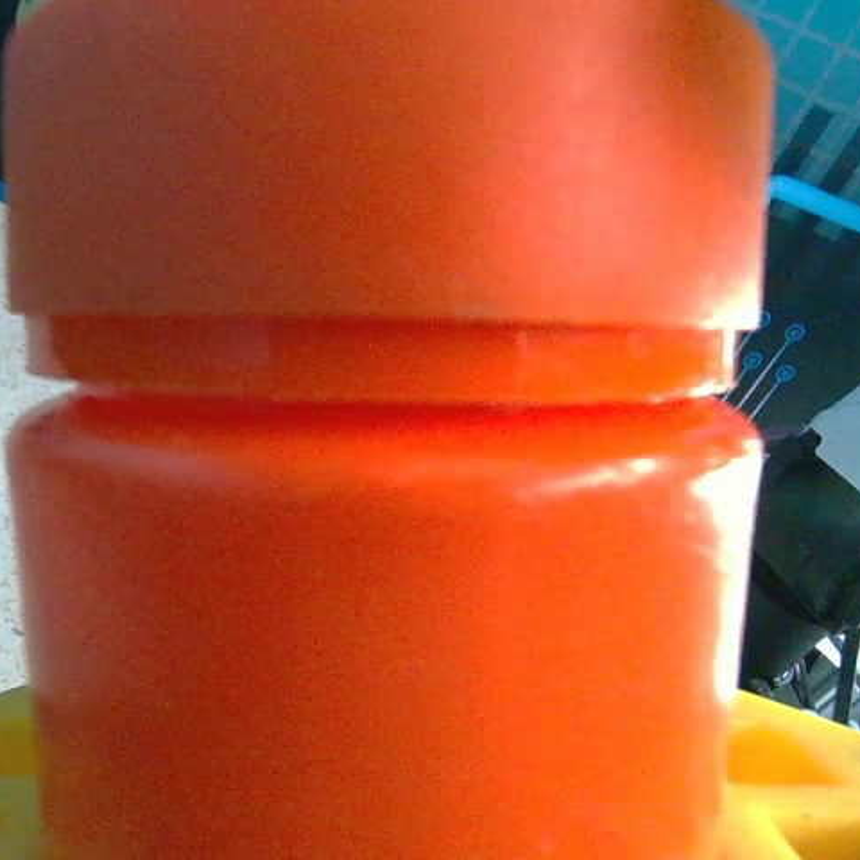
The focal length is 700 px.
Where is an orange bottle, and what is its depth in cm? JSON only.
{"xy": [387, 278], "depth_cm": 4.3}
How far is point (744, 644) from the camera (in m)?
0.402
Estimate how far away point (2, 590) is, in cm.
30.9
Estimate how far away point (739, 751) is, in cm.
6.8
